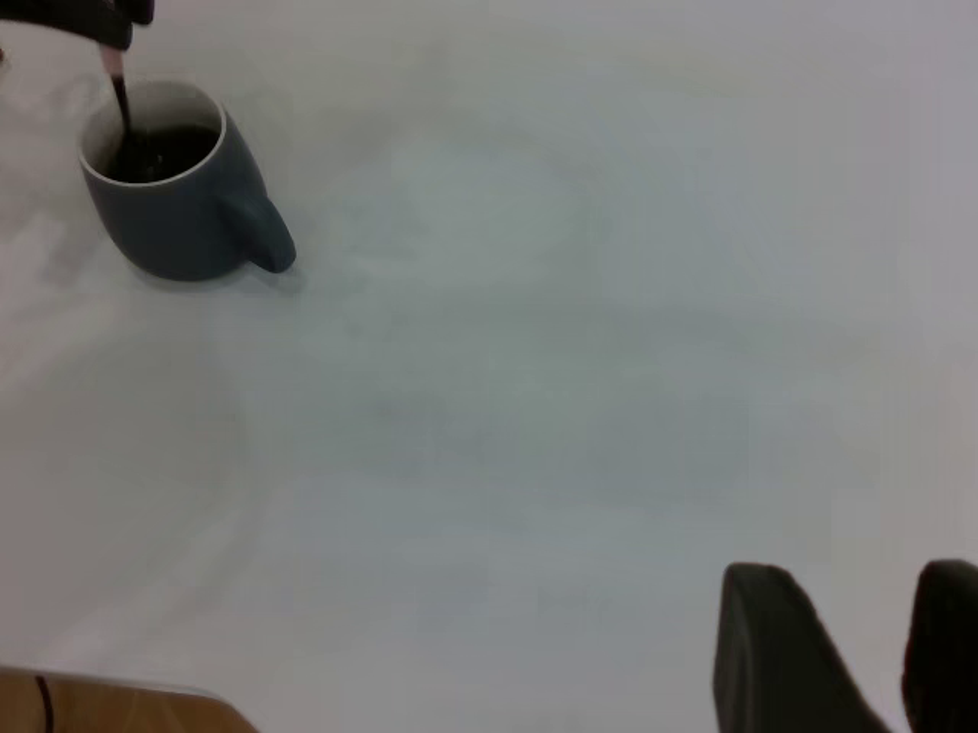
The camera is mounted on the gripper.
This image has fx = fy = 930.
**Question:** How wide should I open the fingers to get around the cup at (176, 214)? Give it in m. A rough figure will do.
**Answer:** 0.09

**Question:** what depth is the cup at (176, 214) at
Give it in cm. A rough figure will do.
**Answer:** 52

